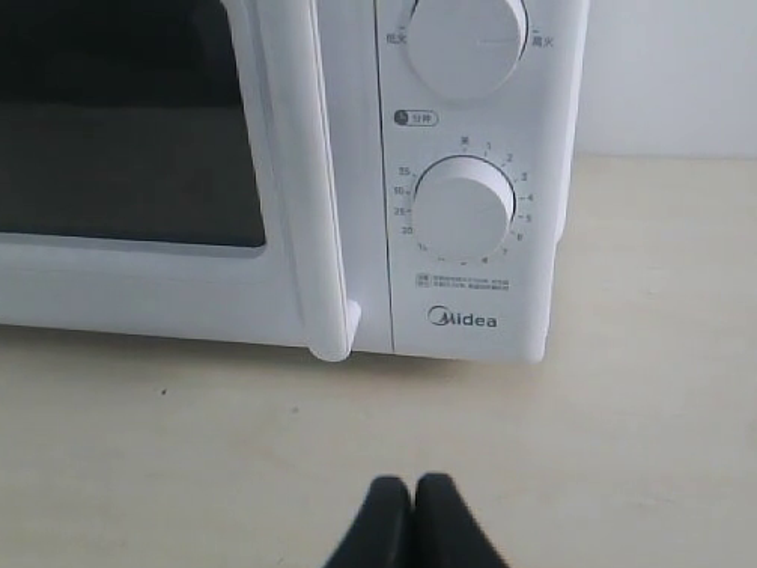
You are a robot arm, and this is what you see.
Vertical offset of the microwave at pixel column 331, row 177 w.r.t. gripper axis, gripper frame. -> 22 millimetres up
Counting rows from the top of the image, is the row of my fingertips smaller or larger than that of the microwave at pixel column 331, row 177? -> larger
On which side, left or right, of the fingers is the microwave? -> left
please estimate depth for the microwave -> 318 millimetres
